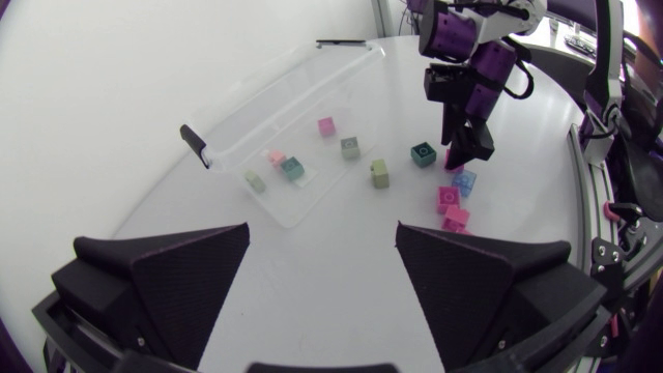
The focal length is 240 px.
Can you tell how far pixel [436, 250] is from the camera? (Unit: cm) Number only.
7.1
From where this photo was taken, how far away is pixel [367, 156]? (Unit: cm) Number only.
40.4
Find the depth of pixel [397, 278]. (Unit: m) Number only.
0.251
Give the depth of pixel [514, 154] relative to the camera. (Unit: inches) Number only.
12.3
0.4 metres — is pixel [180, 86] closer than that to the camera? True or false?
False
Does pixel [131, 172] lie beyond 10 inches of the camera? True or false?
True
